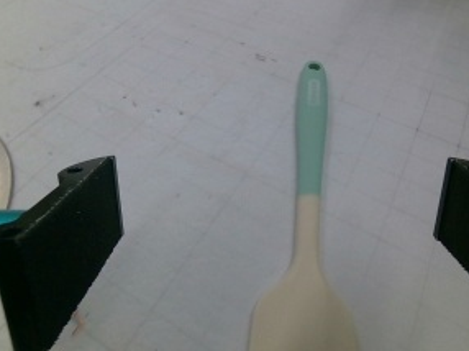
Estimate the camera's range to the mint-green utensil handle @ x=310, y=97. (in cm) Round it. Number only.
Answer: 22
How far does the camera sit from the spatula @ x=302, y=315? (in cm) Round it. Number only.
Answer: 14
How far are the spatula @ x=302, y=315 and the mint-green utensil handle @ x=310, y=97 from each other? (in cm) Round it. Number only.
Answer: 13
